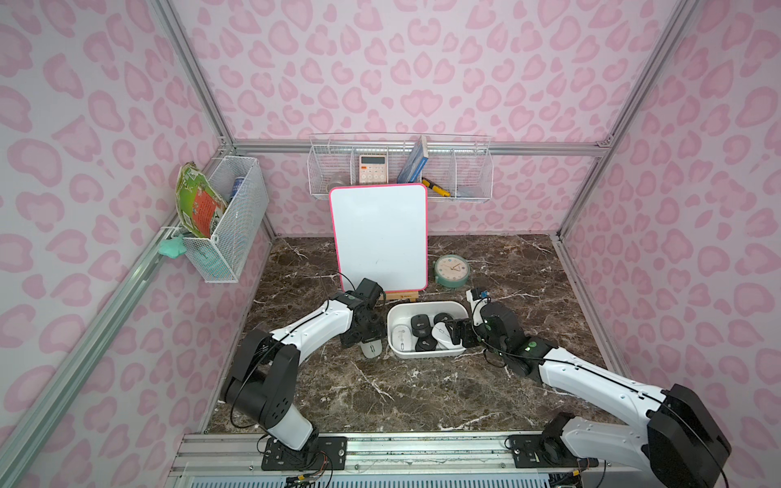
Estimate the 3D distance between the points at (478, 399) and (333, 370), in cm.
41.7
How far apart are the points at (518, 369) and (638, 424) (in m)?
0.20
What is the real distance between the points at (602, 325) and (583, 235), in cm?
34.0
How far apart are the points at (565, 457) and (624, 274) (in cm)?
59.5
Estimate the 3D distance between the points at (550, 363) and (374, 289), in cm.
41.2
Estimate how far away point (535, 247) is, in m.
1.19
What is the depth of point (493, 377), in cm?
86.7
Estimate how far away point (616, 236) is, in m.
0.98
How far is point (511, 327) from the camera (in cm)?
63.5
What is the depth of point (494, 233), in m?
1.25
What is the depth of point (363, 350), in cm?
90.3
